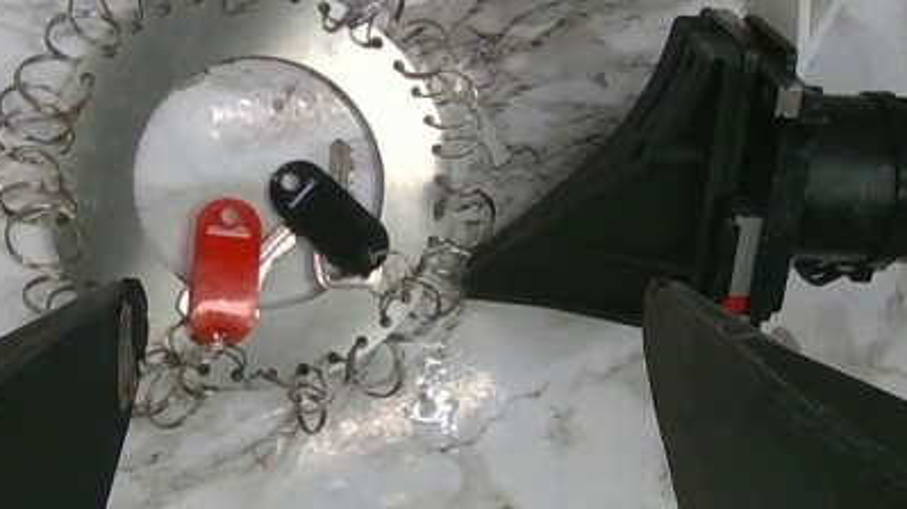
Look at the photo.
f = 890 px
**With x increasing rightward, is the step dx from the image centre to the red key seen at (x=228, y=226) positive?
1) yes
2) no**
2

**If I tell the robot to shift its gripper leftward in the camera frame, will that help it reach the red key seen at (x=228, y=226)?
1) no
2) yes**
2

